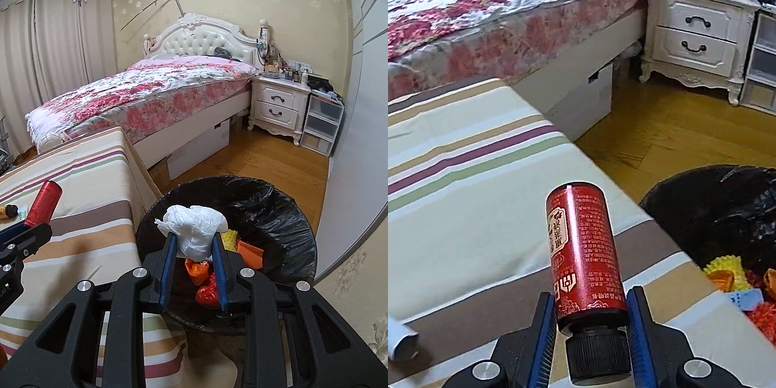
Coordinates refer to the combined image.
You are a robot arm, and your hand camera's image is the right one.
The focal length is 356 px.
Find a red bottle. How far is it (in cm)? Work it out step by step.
Location: (584, 257)
Opposite edges: (553, 288), (621, 277)
Span in pixels = sqrt((621 - 553)^2 + (288 - 277)^2) = 69 px
Physical span ≈ 2.2 cm
Distance from the camera = focal length * physical span / span in pixels = 356 * 2.2 / 69 = 11.4 cm
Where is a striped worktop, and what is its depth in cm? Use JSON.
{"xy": [401, 202], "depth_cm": 22.7}
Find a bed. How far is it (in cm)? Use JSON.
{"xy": [470, 23], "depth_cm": 66.0}
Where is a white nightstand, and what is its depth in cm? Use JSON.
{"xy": [701, 34], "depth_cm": 149.2}
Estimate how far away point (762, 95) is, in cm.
160.3
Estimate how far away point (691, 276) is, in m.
0.189
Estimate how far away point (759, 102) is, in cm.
163.2
